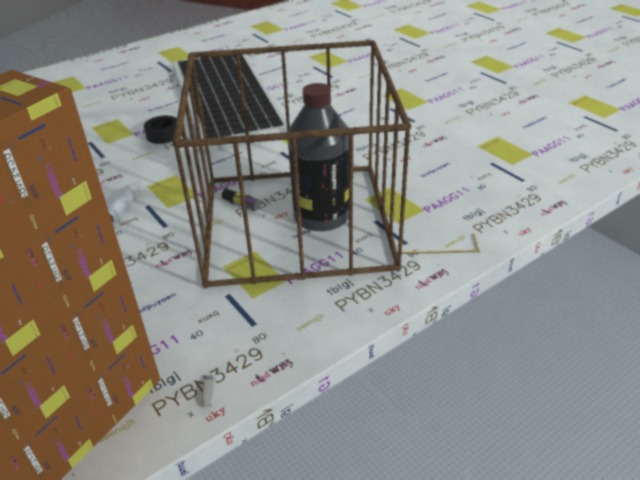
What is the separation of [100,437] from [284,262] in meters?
0.260

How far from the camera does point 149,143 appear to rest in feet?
2.920

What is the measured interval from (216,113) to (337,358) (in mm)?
486

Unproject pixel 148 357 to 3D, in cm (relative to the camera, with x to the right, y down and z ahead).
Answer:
(-14.8, 10.1, 53.3)

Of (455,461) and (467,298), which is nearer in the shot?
(467,298)

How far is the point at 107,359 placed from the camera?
0.488 metres

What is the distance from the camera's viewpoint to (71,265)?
0.425 metres

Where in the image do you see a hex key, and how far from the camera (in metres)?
[446, 251], 0.681 metres

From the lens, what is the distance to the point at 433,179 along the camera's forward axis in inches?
31.32

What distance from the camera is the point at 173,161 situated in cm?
85.0

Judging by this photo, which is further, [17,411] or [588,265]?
[588,265]

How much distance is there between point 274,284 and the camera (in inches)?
25.70

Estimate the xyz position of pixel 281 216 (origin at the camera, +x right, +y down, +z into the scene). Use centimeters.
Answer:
(-4.6, -2.8, 74.5)

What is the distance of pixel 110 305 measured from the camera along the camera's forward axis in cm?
47.2

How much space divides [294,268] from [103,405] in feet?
0.812

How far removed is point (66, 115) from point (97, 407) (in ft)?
0.790

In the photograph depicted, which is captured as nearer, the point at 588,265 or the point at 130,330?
the point at 130,330

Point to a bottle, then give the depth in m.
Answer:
(320, 163), 0.661 m

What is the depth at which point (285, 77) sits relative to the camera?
2.364 feet
